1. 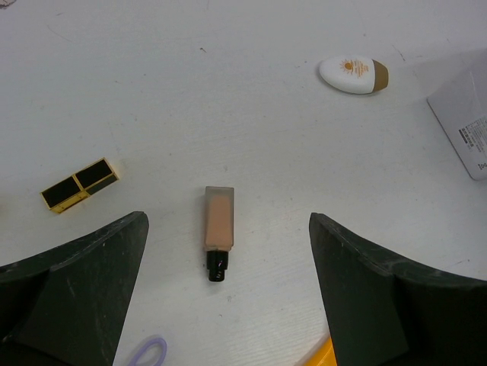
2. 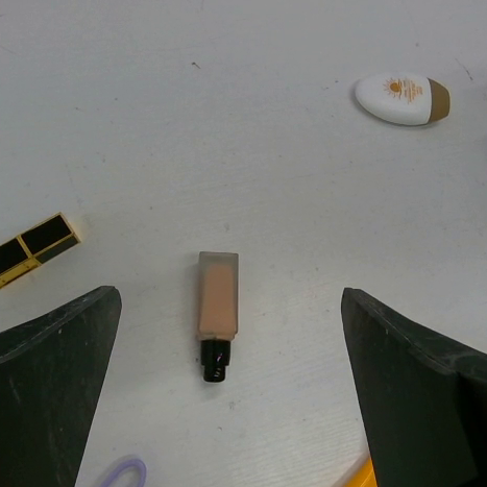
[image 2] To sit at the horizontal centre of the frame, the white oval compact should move left.
